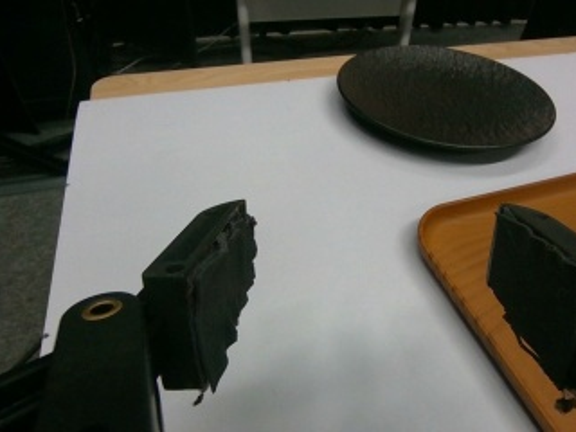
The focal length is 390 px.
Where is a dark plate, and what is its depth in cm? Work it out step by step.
Location: (436, 94)
Edges: (337, 76), (554, 120)
Span in the image = √((554 - 337)² + (120 - 76)²) = 221 px
Real span ≈ 20.4 cm
Depth = focal length × real span / span in the image = 390 × 20.4 / 221 = 36.0 cm
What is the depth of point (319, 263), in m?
0.242
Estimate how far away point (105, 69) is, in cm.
151.8
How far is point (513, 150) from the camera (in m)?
0.352
